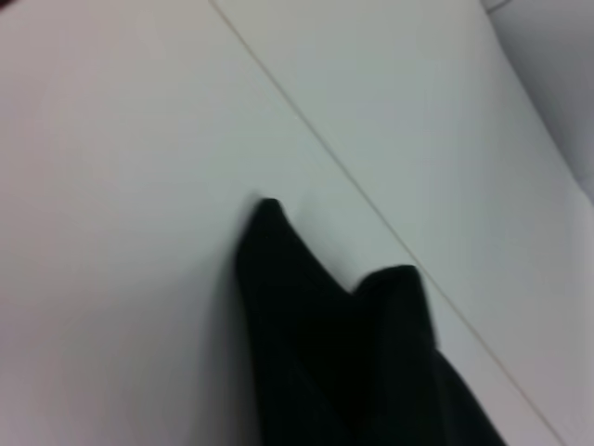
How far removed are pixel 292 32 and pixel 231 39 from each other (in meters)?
0.076

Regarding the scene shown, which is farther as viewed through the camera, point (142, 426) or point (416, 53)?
point (416, 53)

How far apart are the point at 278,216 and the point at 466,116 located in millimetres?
434

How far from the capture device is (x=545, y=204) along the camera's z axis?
32.02 inches

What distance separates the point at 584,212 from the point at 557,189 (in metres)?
0.145

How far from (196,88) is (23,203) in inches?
4.99

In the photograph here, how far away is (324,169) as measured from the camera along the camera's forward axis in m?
0.389

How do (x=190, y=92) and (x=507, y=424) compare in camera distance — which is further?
(x=507, y=424)

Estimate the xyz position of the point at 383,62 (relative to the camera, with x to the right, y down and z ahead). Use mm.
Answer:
(86, -150, 522)

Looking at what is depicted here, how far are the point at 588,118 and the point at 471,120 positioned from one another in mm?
370

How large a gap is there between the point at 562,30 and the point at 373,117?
534mm

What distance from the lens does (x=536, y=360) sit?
0.592 m

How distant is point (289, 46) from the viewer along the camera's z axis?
399mm

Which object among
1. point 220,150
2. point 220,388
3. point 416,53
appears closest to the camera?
point 220,388

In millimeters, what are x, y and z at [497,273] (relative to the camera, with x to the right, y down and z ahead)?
(213, 48, 585)

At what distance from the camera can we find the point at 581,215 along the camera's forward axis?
3.220 feet

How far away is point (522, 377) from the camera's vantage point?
0.551 meters

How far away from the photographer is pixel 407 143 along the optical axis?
510 millimetres

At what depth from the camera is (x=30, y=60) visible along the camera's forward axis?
9.17 inches

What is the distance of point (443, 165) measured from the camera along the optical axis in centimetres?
56.0

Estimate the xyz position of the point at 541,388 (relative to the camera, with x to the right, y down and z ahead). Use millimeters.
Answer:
(255, 165, 580)

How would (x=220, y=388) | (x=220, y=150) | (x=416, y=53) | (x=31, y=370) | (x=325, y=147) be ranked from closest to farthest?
(x=31, y=370) → (x=220, y=388) → (x=220, y=150) → (x=325, y=147) → (x=416, y=53)

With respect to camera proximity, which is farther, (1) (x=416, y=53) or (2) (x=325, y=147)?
(1) (x=416, y=53)
